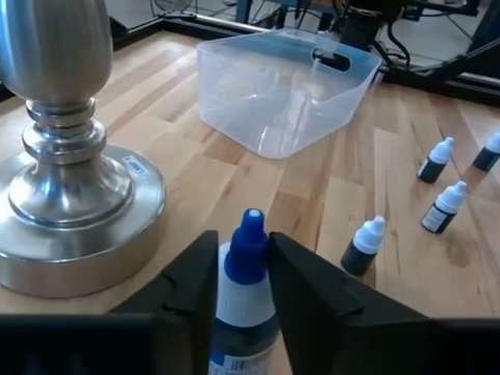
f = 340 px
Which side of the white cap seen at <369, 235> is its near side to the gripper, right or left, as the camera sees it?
Left
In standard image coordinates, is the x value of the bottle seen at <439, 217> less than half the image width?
No
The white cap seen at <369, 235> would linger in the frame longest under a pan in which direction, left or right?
Right
